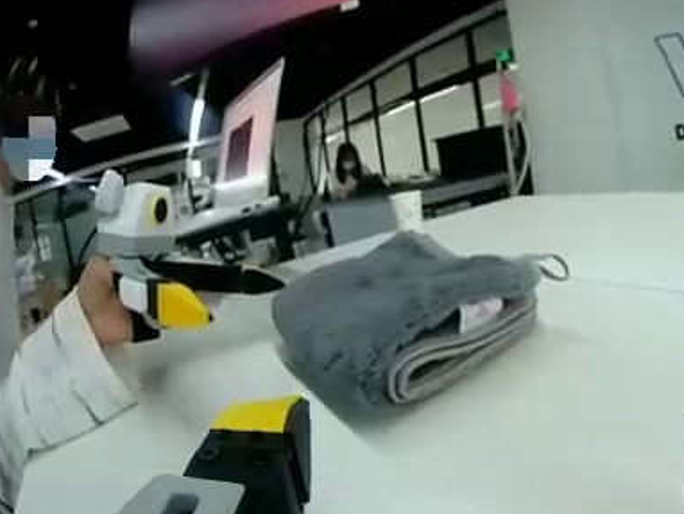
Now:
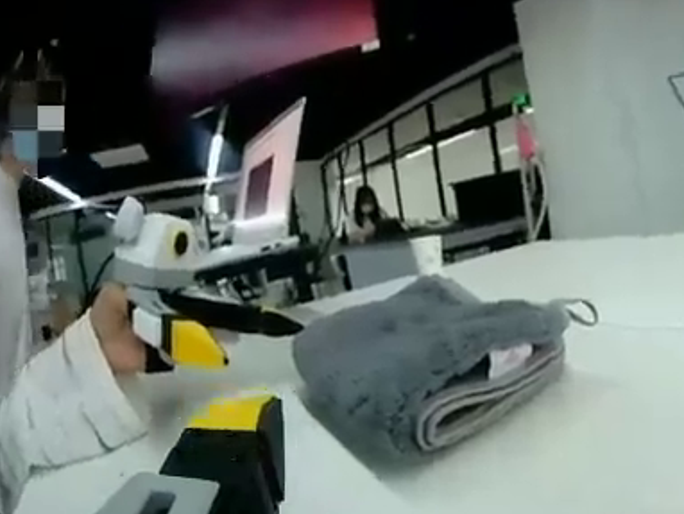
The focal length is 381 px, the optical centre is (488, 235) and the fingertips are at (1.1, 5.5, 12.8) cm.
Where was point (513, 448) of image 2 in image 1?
[485, 402]
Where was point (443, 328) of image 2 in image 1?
[416, 283]
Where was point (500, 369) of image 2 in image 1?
[470, 323]
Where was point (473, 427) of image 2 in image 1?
[443, 380]
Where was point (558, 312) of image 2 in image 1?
[528, 268]
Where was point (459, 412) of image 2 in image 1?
[428, 366]
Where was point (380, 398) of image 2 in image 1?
[353, 353]
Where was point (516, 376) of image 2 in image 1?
[487, 330]
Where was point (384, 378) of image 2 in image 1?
[357, 332]
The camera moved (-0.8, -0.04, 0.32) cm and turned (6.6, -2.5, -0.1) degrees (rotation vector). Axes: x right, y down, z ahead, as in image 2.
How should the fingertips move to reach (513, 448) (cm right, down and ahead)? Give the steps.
In image 1: (485, 402)
Lens distortion: too large to triangulate
Depth ≈ 19.1 cm
Right of the camera ≈ 1.4 cm
Down from the camera ≈ 12.0 cm
Offset = (right, down, depth) - fingertips = (1.4, 12.0, 19.1) - (1.1, 5.5, 12.8) = (0.3, 6.5, 6.3) cm
Between the fingers? no
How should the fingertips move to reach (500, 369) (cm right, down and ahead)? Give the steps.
In image 1: (470, 323)
Lens distortion: small
Corrected for the turn = (470, 323) rotated by (-6.6, 2.5, 0.1) degrees = (486, 371)
Parallax in x = 486 - 500 = -14 px
Pixels from centre = 486 - 488 = -2 px
Depth = (focal length · move right - pixels from centre · move ahead) / parallax = (381 · (-0.8) - (-2) · 0.32) / (-14) = (-304.8 - (-0.64)) / (-14) = -304.16 / (-14) = 21.7 cm
Right of the camera ≈ 0.7 cm
Down from the camera ≈ 8.0 cm
Offset = (right, down, depth) - fingertips = (0.7, 8.0, 21.7) - (1.1, 5.5, 12.8) = (-0.4, 2.5, 8.9) cm
Between the fingers? no
